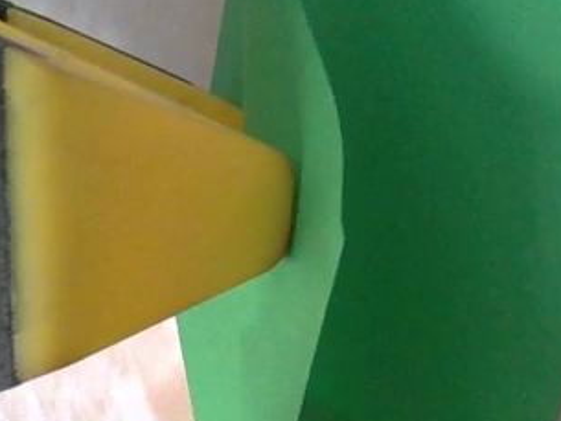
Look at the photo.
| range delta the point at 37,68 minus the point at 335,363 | -53 millimeters |
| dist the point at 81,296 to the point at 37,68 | 24 millimeters |
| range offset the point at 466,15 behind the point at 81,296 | 32 millimeters |
